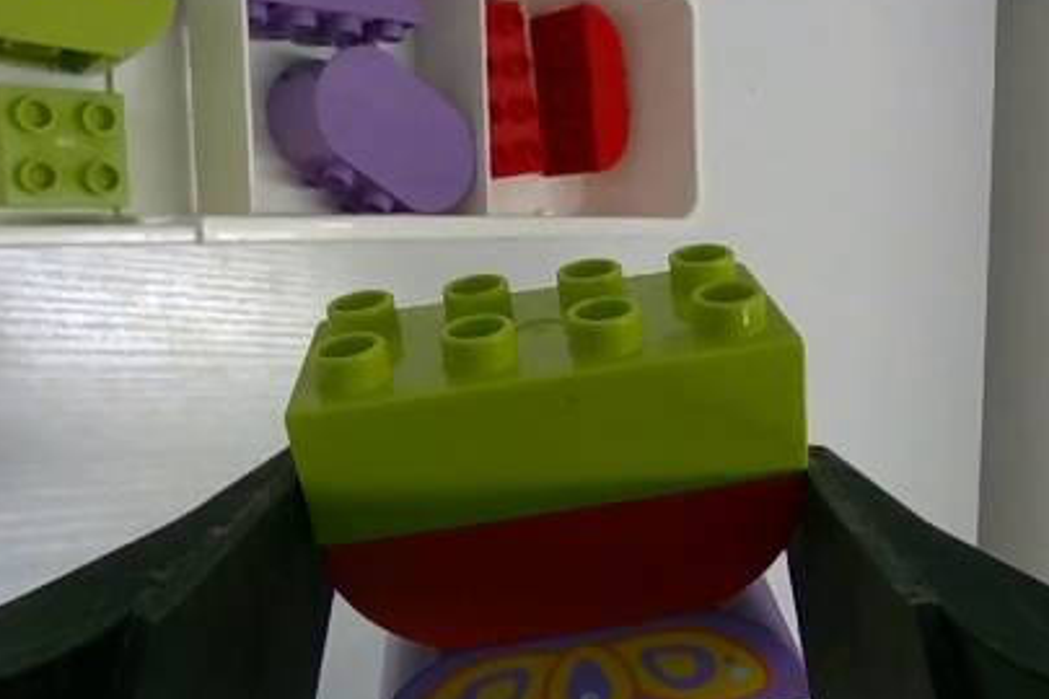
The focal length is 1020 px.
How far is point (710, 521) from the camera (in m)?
0.133
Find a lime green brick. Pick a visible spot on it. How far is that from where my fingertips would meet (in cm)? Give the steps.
Where the fingertips would meet: at (564, 464), depth ≈ 14.9 cm
Lime green brick: at (488, 402), depth ≈ 12.1 cm
Forward = object depth - fingertip depth = 12.1 - 14.9 = -2.8 cm
Right of the fingertips ≈ -0.8 cm
Down from the fingertips ≈ -1.1 cm
Straight-line distance = √(forward² + right² + down²) = √((-2.8)² + (-0.8)² + (-1.1)²) = 3.1 cm
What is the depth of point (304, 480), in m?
0.123
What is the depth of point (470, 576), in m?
0.132
